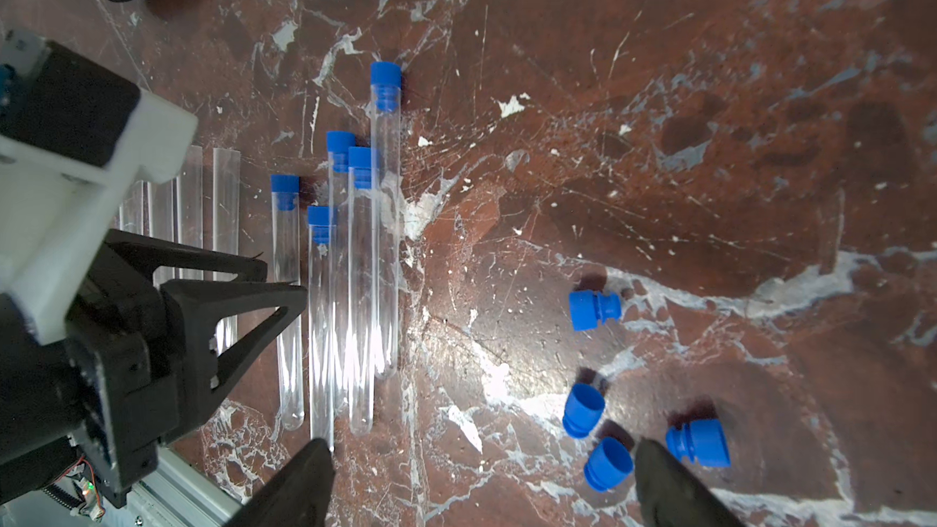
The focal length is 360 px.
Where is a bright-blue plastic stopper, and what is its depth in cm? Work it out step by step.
Position in the image: (594, 307)
Opposite edges: (570, 312), (620, 306)
Apparent span = √((620 − 570)² + (312 − 306)²) = 50 px
True span ≈ 2.1 cm
Distance from the camera = focal length × true span / apparent span = 360 × 2.1 / 50 = 15.1 cm
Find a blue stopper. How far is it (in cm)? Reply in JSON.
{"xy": [694, 439], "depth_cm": 14.1}
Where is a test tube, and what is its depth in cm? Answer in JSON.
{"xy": [386, 76], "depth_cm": 18.2}
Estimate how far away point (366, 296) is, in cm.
21.5
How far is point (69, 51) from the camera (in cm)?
11.5
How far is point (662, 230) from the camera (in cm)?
15.0
